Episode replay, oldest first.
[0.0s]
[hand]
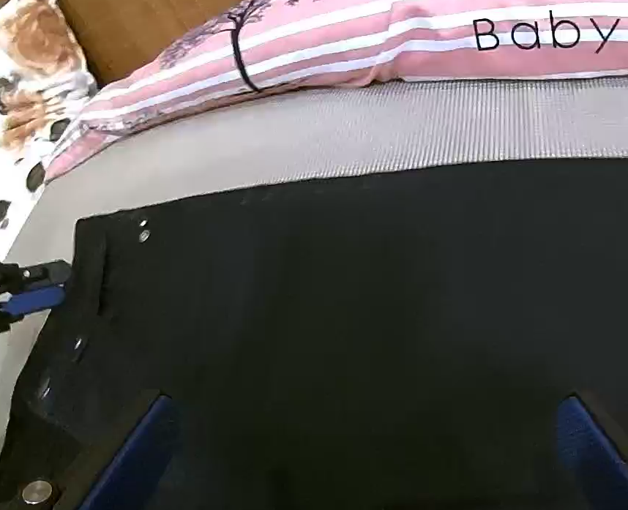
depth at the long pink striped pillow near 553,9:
21.6 centimeters
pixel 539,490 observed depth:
14.2 centimeters
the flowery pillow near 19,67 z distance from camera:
58.1 centimeters
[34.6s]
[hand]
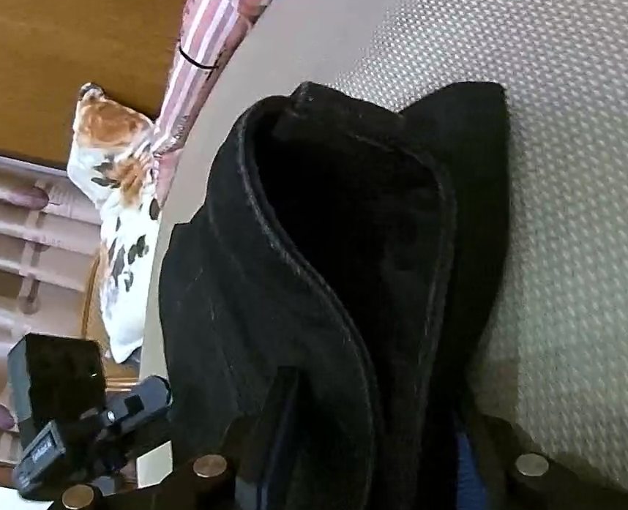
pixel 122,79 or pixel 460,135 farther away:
pixel 122,79
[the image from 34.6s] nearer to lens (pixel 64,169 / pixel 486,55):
pixel 486,55
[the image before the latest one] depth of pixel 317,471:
18.7 centimeters
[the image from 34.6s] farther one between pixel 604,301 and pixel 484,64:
pixel 484,64
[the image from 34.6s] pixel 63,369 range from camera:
29.9 centimeters
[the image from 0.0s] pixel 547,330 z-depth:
17.7 centimeters
